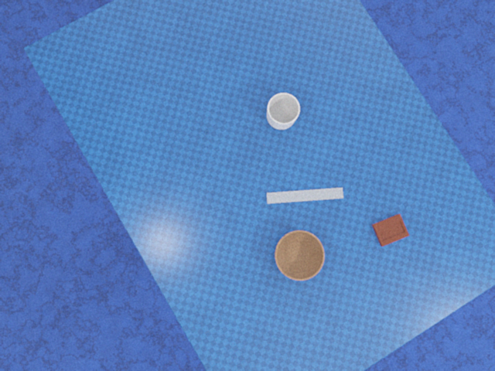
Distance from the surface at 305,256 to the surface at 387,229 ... 22.2 cm
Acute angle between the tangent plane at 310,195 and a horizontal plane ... 0°
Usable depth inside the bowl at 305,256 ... 4.8 cm
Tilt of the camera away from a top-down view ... 7°
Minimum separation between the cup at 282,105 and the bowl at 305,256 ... 26.5 cm
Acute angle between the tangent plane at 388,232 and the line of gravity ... 89°
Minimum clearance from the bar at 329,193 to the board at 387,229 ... 9.9 cm
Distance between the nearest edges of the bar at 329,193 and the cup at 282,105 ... 16.5 cm
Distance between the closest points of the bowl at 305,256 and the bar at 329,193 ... 8.2 cm
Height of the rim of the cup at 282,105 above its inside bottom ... 5.7 cm
